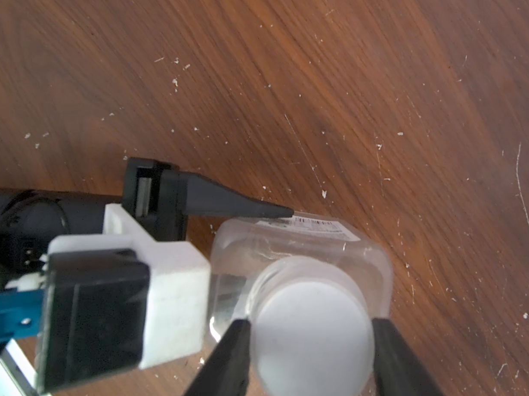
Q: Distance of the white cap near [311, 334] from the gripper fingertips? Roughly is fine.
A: 1 centimetre from the fingertips.
